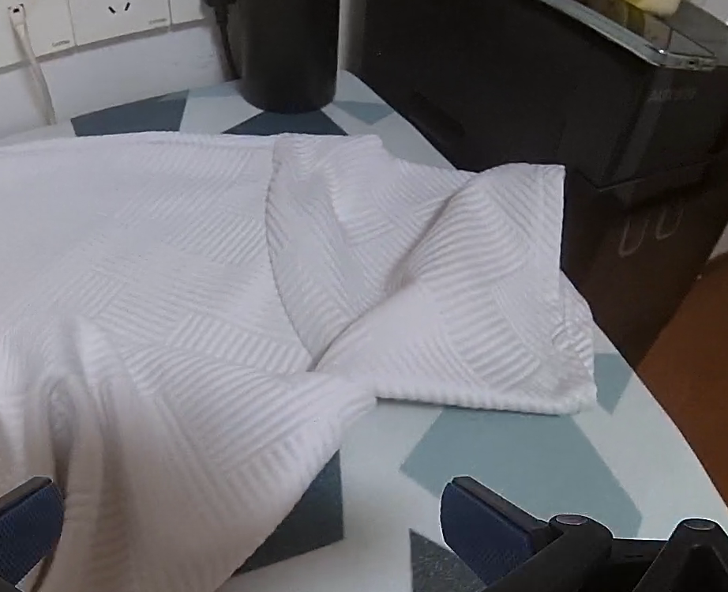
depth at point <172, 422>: 0.251 m
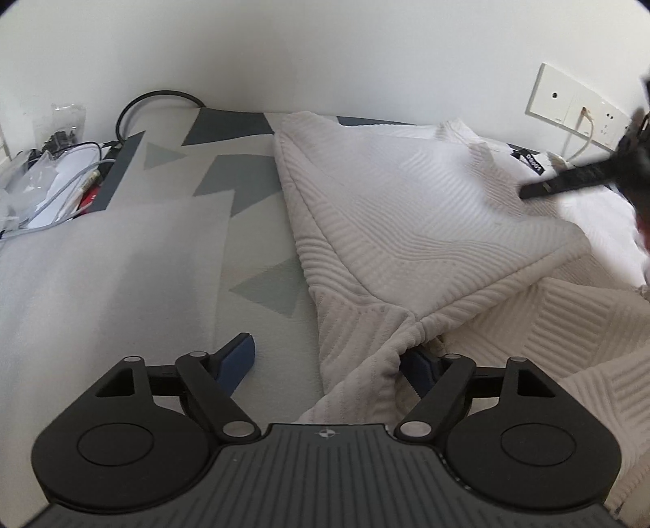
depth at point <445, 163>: 0.277 m
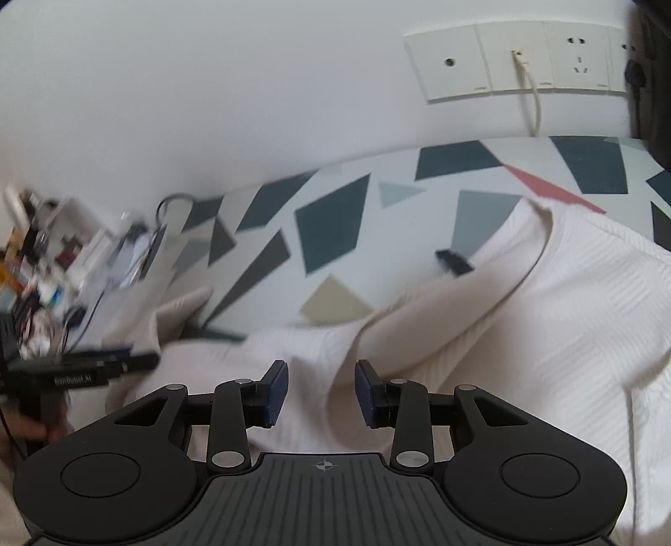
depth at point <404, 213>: 0.318 m
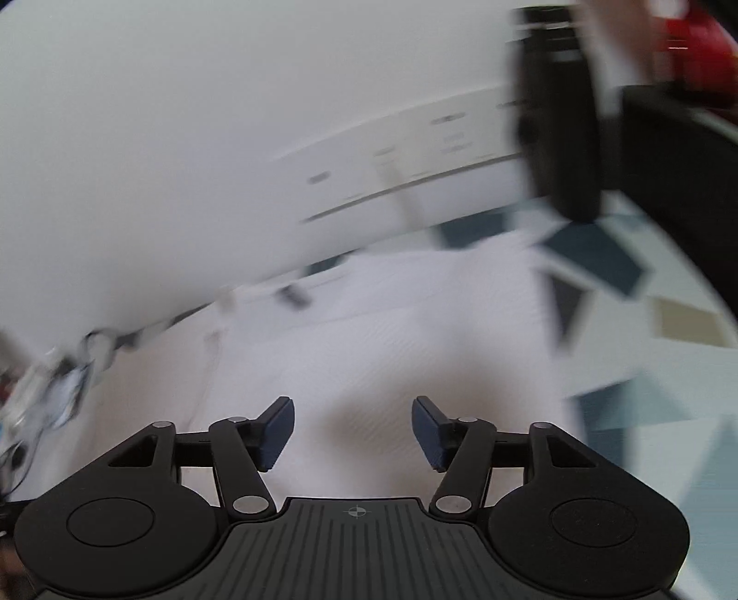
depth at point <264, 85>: 0.318 m
